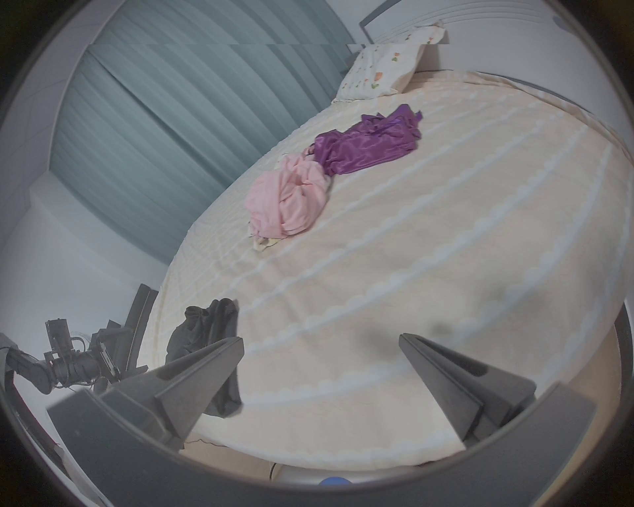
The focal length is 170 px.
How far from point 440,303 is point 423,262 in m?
0.047

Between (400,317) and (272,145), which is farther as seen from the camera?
(272,145)

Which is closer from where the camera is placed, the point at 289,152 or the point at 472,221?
the point at 472,221

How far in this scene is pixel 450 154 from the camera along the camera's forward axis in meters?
0.211

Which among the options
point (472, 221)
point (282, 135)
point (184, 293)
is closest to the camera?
point (472, 221)

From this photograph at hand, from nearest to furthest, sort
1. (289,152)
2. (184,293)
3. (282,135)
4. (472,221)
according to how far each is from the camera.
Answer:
(472,221) → (184,293) → (289,152) → (282,135)

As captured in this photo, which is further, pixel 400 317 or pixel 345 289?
pixel 345 289

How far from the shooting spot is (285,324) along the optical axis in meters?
0.225

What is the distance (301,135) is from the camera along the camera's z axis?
0.789 metres

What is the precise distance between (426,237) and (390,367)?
0.145 meters

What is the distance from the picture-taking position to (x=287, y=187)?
0.968 ft

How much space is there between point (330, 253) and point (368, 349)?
139mm

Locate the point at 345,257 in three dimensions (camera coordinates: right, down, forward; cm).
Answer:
(3.9, 0.4, 23.1)

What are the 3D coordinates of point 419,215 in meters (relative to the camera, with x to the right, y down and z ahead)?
(0.132, -0.050, 0.197)

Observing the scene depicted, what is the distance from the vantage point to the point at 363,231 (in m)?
0.236

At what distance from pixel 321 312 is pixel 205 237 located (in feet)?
2.693

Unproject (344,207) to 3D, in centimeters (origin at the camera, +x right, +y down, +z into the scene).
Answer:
(4.9, -8.1, 28.9)

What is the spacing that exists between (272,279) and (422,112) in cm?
54.1

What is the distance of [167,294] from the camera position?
0.742 meters

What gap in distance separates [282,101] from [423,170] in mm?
1460

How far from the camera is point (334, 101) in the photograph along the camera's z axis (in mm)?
929

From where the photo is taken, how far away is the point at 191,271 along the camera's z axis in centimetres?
62.3

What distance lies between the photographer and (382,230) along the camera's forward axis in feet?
0.716
